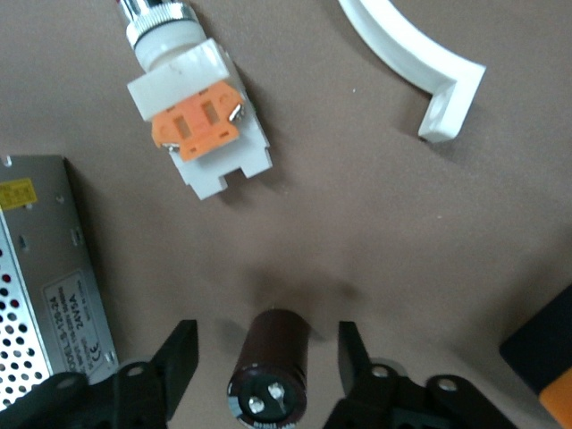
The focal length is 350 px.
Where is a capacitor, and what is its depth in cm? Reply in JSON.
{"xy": [268, 366], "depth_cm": 12.0}
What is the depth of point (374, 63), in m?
0.140
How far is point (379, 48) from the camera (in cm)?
13.3
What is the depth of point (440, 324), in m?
0.161
